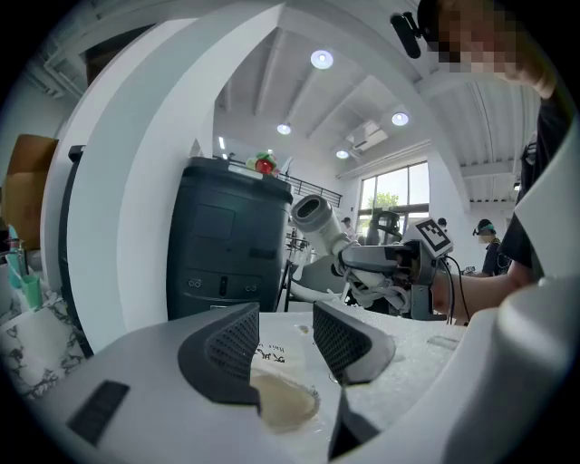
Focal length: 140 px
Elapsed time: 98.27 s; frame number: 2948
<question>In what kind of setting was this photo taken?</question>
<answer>A bright indoor room with a high white ceiling</answer>
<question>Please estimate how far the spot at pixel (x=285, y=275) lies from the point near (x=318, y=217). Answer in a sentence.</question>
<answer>From the spot at pixel (x=285, y=275) to the point near (x=318, y=217) it is 79.8 cm.</answer>
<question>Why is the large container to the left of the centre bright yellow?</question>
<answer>The large container is not bright yellow; it is dark, close to black.</answer>
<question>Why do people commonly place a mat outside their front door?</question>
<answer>A doormat allows people to wipe dirt and moisture from their shoes before entering.</answer>
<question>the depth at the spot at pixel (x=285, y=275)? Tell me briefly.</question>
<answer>The depth of the spot at pixel (x=285, y=275) is 94.1 cm.</answer>
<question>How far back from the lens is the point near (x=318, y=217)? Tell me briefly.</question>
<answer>The point near (x=318, y=217) sits 21.4 cm from the camera.</answer>
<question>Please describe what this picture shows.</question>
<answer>A fisheye view past two dark gripper jaws shows a light-coloured surface, a large dark container, a person at the right whose face is pixelated, and a bright room with ceiling lights.</answer>
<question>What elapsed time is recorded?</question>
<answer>The recorded elapsed time is 98.27 s.</answer>
